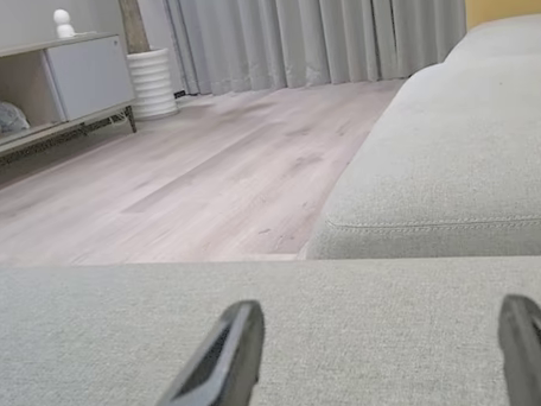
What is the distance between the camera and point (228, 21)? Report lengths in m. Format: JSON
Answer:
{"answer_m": 3.960}
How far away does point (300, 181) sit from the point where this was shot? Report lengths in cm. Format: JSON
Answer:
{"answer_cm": 196.8}
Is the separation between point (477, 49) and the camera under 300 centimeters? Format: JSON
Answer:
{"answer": true}
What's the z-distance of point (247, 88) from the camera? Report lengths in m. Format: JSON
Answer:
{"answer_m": 4.062}
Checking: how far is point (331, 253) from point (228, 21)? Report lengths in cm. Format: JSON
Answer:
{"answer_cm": 354.1}
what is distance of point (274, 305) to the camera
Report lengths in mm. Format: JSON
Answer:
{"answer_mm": 388}
